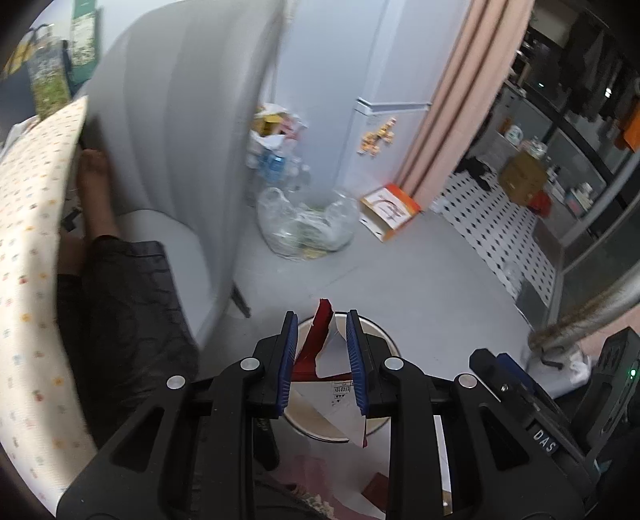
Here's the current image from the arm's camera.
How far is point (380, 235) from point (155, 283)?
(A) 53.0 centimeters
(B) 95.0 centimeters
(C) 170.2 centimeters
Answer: B
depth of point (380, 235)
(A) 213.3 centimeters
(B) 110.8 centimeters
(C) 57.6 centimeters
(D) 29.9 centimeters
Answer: B
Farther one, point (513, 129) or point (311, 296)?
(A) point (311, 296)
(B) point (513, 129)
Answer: B
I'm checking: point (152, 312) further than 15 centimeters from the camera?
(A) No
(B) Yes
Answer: B
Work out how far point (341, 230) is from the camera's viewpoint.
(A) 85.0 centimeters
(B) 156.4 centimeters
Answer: A
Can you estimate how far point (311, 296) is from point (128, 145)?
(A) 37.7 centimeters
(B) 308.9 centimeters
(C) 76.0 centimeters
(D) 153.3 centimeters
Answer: C
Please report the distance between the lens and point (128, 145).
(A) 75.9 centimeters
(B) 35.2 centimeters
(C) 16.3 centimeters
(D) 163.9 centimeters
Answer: B
